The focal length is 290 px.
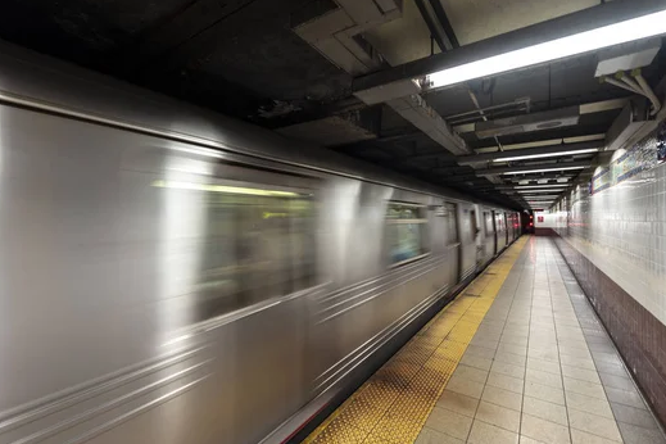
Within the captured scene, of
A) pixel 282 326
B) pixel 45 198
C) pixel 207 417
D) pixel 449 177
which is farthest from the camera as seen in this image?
pixel 449 177

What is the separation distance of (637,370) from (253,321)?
3.79 metres

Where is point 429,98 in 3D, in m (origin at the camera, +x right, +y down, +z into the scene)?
(0.90, -1.17, 2.76)

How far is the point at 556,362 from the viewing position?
350 cm

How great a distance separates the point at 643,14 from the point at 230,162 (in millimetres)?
2021

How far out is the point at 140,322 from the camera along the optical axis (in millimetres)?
1326

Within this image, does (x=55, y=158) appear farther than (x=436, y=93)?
No

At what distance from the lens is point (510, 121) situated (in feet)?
9.62

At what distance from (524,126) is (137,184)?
3259mm

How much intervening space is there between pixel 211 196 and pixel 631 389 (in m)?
4.18

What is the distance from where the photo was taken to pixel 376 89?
183 centimetres

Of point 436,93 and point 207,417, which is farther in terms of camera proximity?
point 436,93

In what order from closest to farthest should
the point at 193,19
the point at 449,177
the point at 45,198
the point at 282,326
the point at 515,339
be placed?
the point at 45,198 < the point at 193,19 < the point at 282,326 < the point at 515,339 < the point at 449,177

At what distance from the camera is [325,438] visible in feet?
7.62

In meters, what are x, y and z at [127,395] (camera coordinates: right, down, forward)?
(-0.90, 0.76, 1.28)

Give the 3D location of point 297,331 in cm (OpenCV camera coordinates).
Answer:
(-27, 83, 223)

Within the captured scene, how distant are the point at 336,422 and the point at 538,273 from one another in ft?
28.3

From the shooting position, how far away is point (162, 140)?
1.43 m

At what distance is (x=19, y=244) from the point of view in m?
1.00

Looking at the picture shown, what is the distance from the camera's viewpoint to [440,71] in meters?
1.66

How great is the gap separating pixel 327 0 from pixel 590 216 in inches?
277

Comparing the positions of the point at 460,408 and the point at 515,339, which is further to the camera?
the point at 515,339

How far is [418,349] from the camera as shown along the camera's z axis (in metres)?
3.84
